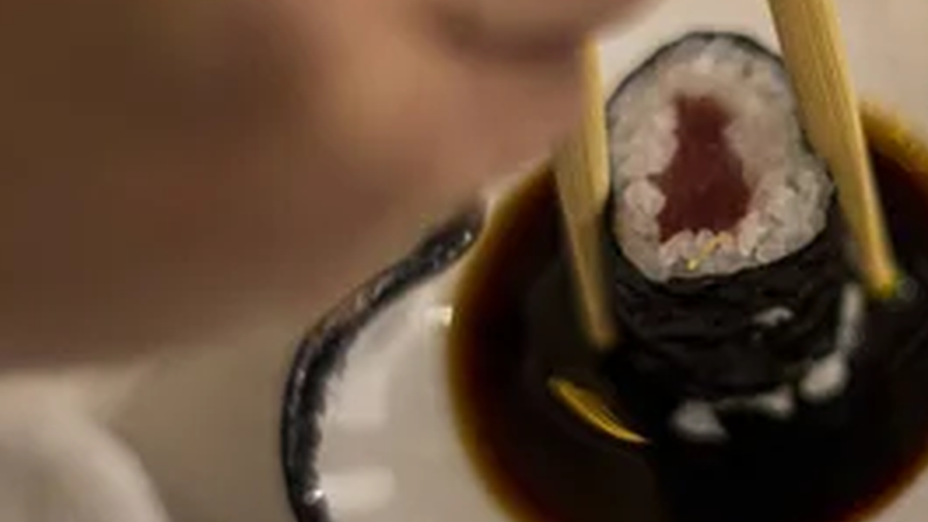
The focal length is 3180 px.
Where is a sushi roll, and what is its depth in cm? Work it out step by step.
Location: (726, 243)
Edge pixels: (695, 36), (751, 415)
Size in pixels = √((751 − 695)² + (415 − 36)²) = 383 px
Real size ≈ 4.1 cm
Depth = focal length × real size / size in pixels = 3180 × 4.1 / 383 = 34.0 cm
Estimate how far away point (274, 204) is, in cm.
21.8
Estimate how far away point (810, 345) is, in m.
0.34
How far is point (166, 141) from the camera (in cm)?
21.7
